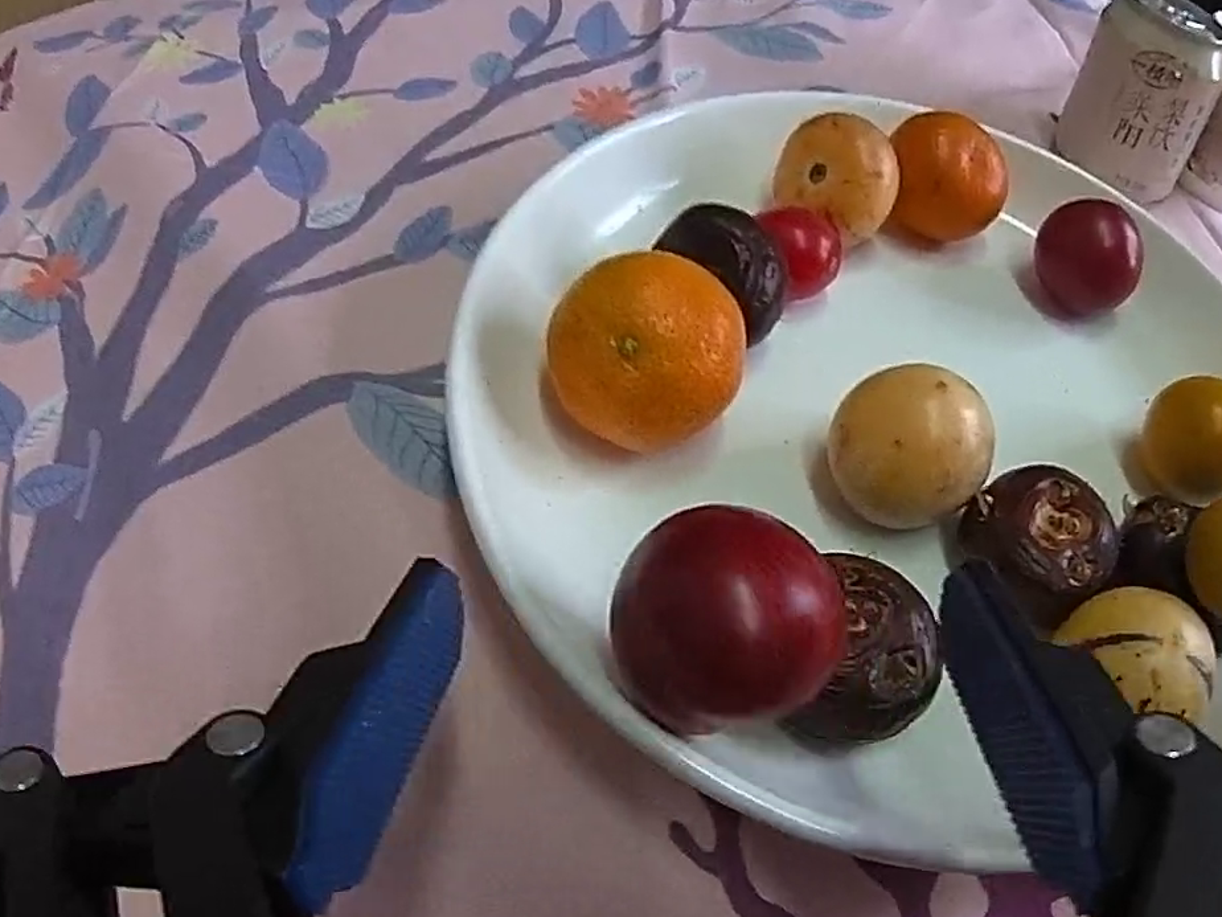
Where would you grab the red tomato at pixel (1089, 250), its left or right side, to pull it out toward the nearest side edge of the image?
right
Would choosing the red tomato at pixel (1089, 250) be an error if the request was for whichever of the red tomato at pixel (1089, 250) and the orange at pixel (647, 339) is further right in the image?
no
